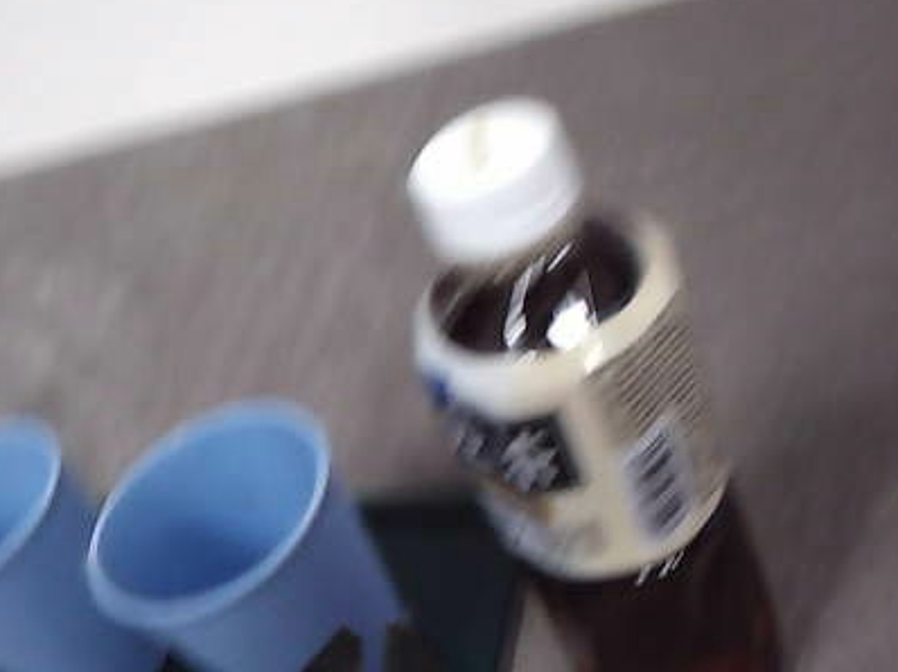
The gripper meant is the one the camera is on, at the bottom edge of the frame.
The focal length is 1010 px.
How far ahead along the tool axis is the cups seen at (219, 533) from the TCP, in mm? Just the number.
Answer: 216
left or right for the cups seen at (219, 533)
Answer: left
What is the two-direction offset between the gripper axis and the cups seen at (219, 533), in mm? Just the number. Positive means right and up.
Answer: (-53, -96)
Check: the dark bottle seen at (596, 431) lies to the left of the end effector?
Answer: nope
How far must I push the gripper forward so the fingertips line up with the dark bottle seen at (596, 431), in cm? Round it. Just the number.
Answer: 8
